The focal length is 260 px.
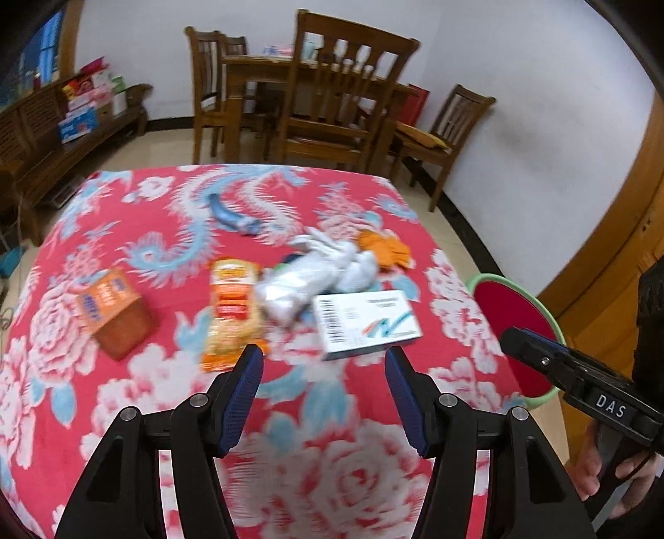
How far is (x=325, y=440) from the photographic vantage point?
156 mm

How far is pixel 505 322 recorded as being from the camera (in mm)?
430

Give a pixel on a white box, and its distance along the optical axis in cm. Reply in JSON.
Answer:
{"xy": [367, 323], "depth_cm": 20.4}

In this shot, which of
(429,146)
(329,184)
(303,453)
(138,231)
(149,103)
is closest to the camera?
(303,453)

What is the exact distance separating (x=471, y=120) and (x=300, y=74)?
1063 mm

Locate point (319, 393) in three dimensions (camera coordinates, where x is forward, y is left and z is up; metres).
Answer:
(0.179, 0.005, -0.082)

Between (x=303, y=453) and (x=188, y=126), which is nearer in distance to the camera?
(x=303, y=453)

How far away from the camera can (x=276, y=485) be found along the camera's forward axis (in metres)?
0.127

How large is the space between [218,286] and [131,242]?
14.4 cm

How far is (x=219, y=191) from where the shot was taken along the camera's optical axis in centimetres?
31.6

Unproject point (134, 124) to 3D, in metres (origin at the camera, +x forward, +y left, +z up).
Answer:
(1.567, 1.845, 1.528)

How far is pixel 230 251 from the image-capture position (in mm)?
250

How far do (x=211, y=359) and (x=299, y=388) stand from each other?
0.068 metres

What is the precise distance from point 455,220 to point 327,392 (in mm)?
1678

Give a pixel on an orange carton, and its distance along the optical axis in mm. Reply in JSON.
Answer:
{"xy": [114, 313], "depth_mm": 129}

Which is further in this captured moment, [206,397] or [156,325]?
[156,325]

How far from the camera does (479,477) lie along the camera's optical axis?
14.6 centimetres

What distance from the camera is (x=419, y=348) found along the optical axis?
22.5 centimetres

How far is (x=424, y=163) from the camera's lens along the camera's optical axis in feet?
5.926

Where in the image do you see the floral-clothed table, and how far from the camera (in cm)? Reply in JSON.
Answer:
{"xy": [124, 384], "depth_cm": 13.8}
